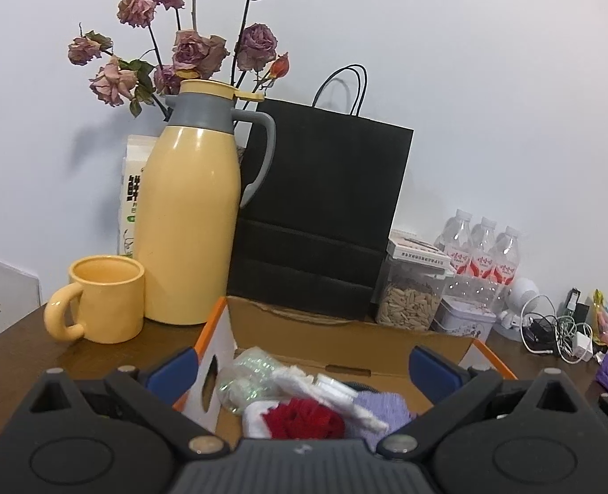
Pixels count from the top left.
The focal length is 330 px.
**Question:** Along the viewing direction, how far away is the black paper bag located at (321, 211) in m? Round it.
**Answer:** 0.53

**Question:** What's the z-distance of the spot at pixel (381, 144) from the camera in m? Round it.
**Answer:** 0.49

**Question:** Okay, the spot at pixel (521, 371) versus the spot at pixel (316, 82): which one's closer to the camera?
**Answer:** spot at pixel (521, 371)

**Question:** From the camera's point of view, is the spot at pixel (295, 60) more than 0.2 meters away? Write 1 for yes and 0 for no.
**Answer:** 1

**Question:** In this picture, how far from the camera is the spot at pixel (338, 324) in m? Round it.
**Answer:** 0.37

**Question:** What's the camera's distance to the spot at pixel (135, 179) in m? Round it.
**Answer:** 0.45

